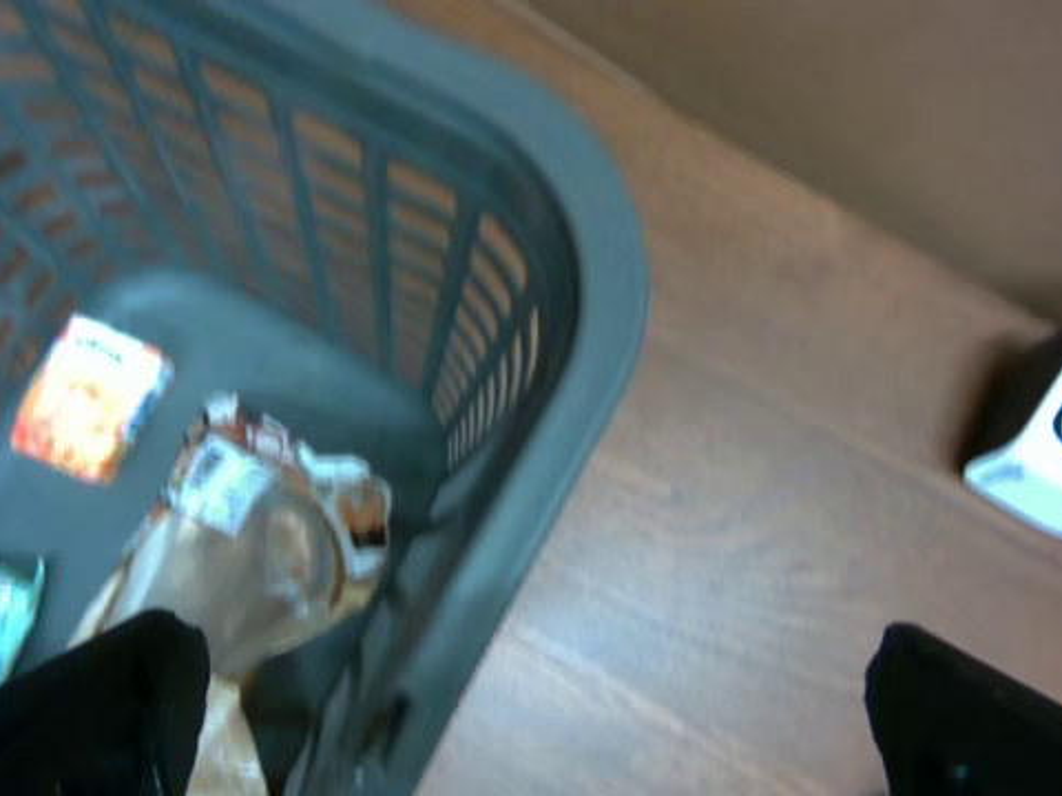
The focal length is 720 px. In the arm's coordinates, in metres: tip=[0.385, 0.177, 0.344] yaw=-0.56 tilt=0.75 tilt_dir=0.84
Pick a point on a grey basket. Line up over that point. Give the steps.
Grey basket: at (255, 177)
Spot straight below the gripper: (479, 634)
Error right in the image ≈ -0.084 m
Error up in the image ≈ 0.167 m
Image right, in the arm's axes = (cos(yaw), sin(yaw)) = (cos(-0.56), sin(-0.56)) = (0.847, -0.531)
Image up, in the arm's axes = (-sin(yaw), cos(yaw)) = (0.531, 0.847)
Move = error right × image right + error up × image up = -0.084 × (0.847, -0.531) + 0.167 × (0.531, 0.847) = (0.018, 0.186) m
Target = tip + move = (0.385, 0.177) + (0.018, 0.186) = (0.403, 0.363) m
Distance to move = √(0.018² + 0.186²) = 0.187 m
Already lined up (within 0.02 m)? 0.187 ≥ 0.02, so no
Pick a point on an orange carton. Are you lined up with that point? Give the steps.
Orange carton: at (102, 376)
Spot straight below the gripper: (479, 634)
Error right in the image ≈ -0.185 m
Error up in the image ≈ 0.122 m
Image right, in the arm's axes = (cos(yaw), sin(yaw)) = (cos(-0.56), sin(-0.56)) = (0.847, -0.531)
Image up, in the arm's axes = (-sin(yaw), cos(yaw)) = (0.531, 0.847)
Move = error right × image right + error up × image up = -0.185 × (0.847, -0.531) + 0.122 × (0.531, 0.847) = (-0.092, 0.202) m
Target = tip + move = (0.385, 0.177) + (-0.092, 0.202) = (0.293, 0.379) m
Distance to move = √((-0.092)² + 0.202²) = 0.222 m
Lined up (within 0.02 m)? 0.222 ≥ 0.02, so no
